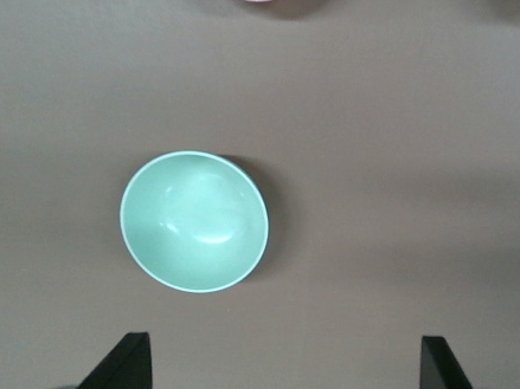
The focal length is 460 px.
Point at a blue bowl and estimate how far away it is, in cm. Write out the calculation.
Position in the image: (192, 209)
Edges: (121, 221), (268, 221)
Size in pixels = 268 − 121 = 147 px
Actual size ≈ 13.5 cm
Depth = focal length × actual size ÷ size in pixels = 460 × 13.5 ÷ 147 = 42.2 cm
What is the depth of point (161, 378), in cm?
51.1
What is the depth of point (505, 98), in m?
0.430
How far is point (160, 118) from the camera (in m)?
0.444
